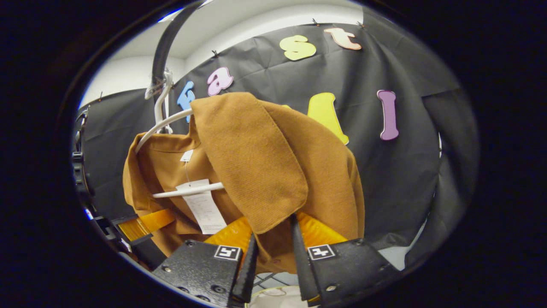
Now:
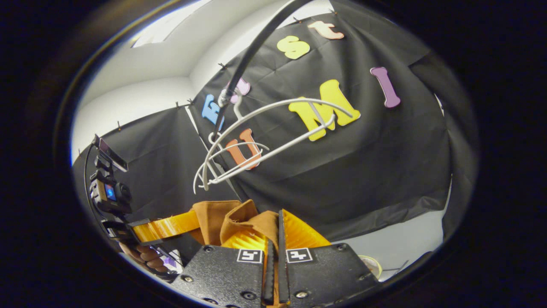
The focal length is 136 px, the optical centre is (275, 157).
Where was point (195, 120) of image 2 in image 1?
[169, 106]
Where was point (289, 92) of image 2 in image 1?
[273, 96]
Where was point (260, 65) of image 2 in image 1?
[253, 60]
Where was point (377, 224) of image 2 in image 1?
hidden
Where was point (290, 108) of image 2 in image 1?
hidden
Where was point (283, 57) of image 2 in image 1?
[281, 55]
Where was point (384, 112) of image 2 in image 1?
[377, 143]
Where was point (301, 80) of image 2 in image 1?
[292, 85]
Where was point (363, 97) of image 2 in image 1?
[358, 121]
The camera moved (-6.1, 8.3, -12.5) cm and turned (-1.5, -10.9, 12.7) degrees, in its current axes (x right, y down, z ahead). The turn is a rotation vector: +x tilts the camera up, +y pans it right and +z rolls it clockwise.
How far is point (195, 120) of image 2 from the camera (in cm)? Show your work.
Same point in image 1: (169, 106)
Lens distortion: too large to triangulate
Depth ≈ 114.3 cm
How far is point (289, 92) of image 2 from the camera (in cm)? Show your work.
Same point in image 1: (273, 96)
Lens distortion: too large to triangulate
Depth ≈ 78.0 cm
